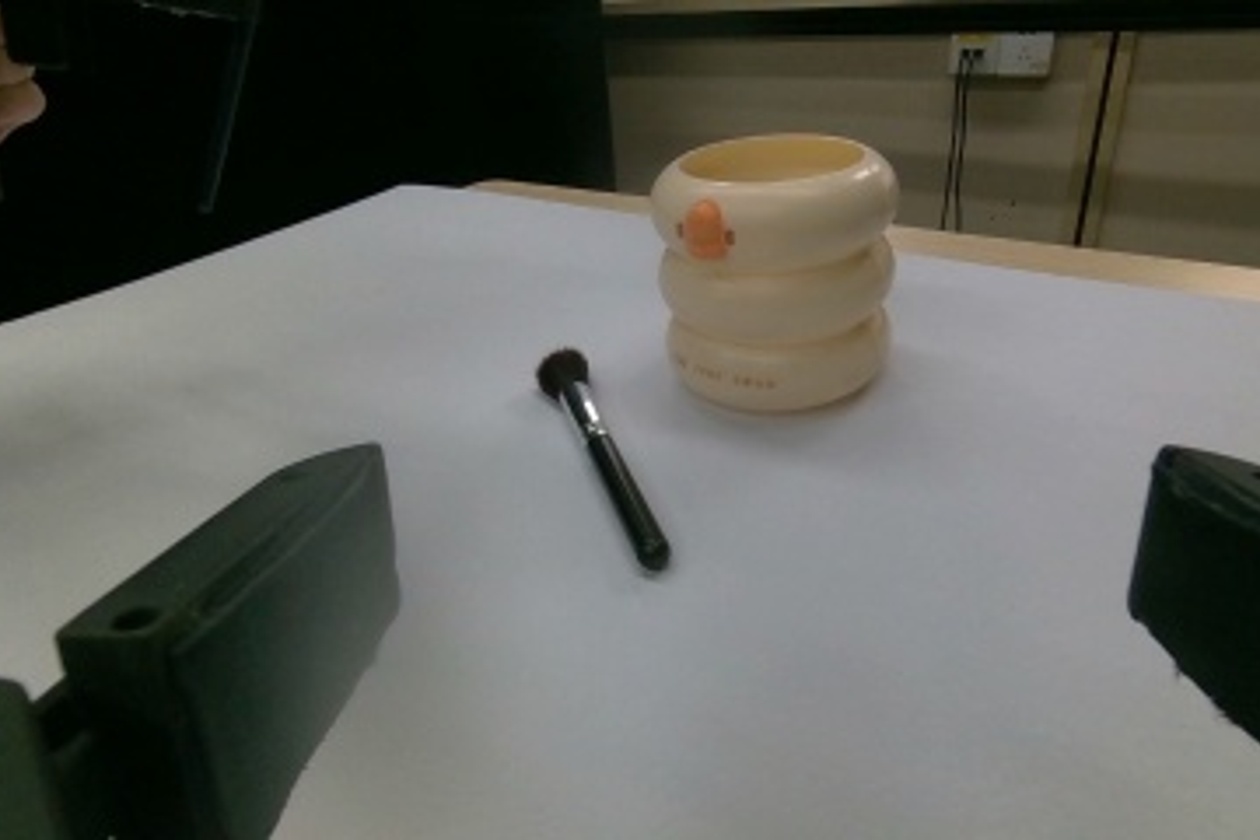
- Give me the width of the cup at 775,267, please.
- I'd say 96 millimeters.
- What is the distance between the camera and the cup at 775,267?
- The camera is 290 millimeters from the cup at 775,267.
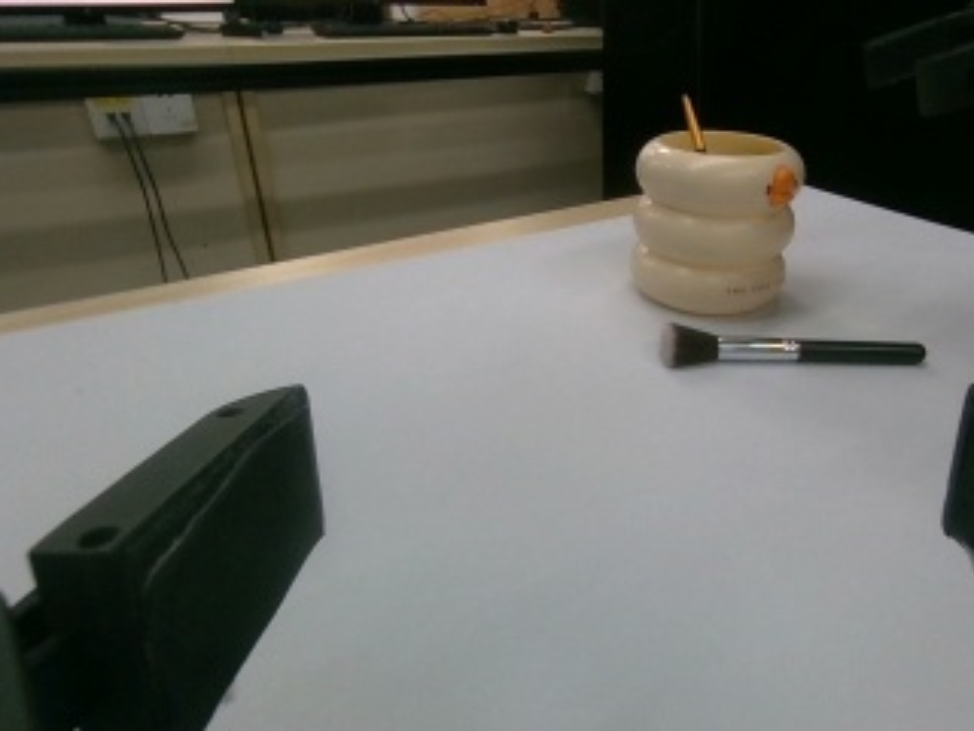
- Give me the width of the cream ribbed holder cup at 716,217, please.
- I'd say 96 millimeters.
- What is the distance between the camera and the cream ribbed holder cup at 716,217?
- The camera is 385 millimeters from the cream ribbed holder cup at 716,217.
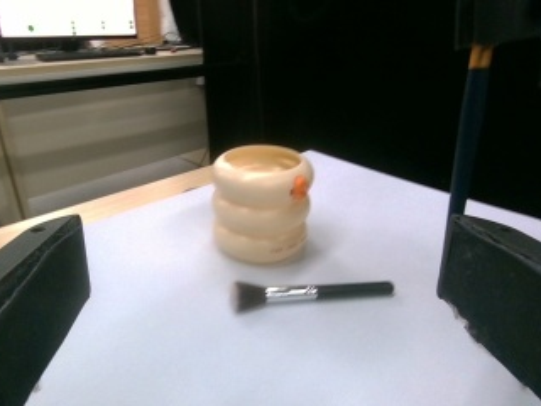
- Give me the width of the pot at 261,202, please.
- I'd say 96 millimeters.
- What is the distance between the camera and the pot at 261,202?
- The camera is 337 millimeters from the pot at 261,202.
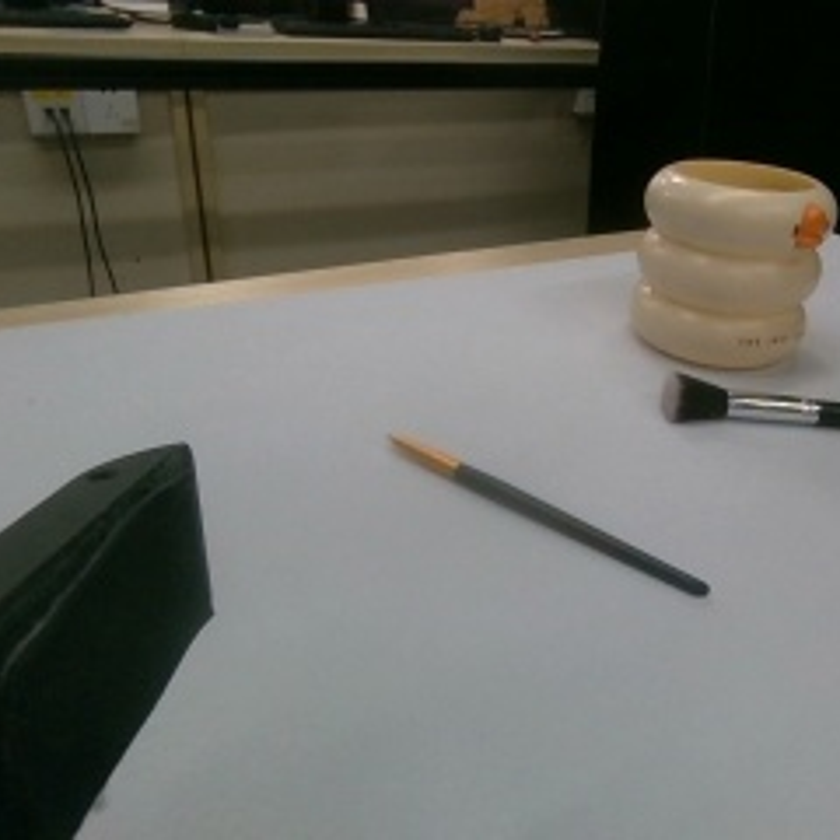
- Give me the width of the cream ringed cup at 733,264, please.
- I'd say 99 millimeters.
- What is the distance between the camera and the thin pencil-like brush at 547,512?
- The camera is 295 millimeters from the thin pencil-like brush at 547,512.
